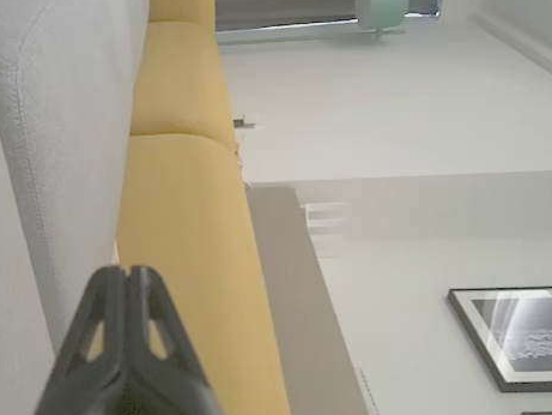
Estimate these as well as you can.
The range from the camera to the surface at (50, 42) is 0.671 meters.
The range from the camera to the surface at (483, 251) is 2.367 meters.
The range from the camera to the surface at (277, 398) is 0.995 meters.
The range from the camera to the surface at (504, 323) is 1.996 meters.
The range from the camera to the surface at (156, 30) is 2.656 meters.
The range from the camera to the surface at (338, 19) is 3.964 meters.
